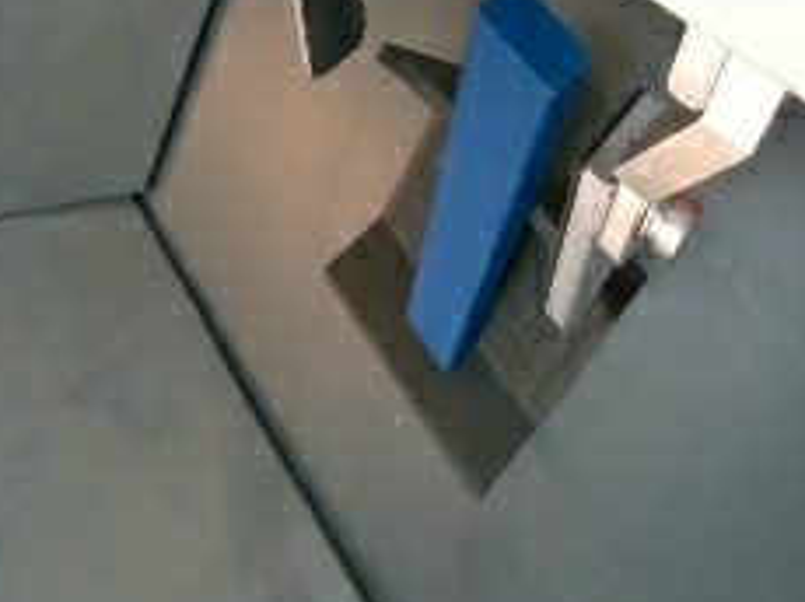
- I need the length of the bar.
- 14.6 cm
